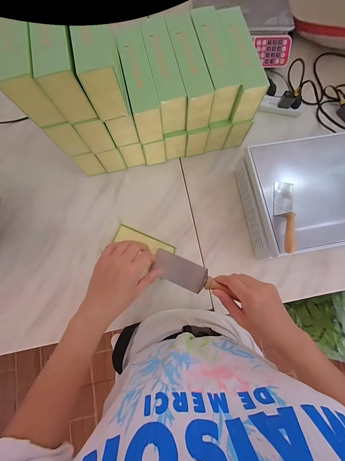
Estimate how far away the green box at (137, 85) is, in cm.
55.6
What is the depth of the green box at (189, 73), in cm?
56.6
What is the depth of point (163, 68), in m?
0.53
